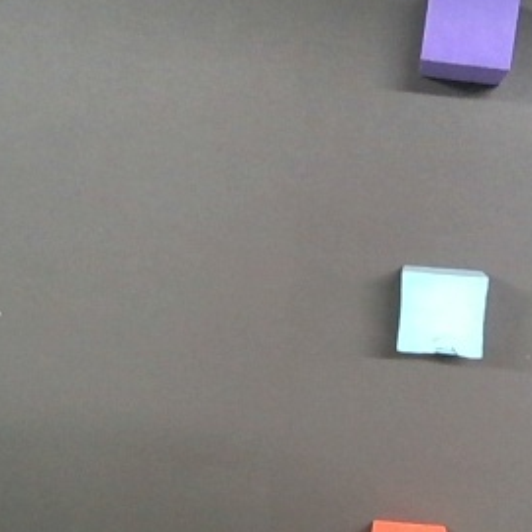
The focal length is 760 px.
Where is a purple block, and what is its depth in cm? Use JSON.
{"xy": [472, 6], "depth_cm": 50.0}
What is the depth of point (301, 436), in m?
0.620
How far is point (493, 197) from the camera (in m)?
0.580
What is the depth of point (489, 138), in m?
0.572
